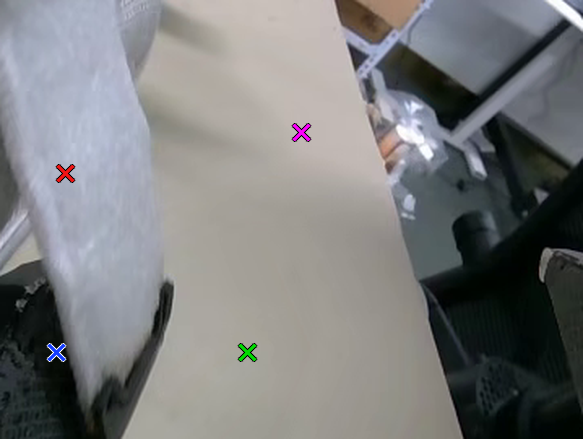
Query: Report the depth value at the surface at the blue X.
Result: 7.3 cm.
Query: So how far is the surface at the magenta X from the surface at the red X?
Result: 11.7 cm.
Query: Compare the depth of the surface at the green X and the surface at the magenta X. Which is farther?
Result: The surface at the magenta X.
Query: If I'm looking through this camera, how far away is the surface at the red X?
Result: 6.4 cm.
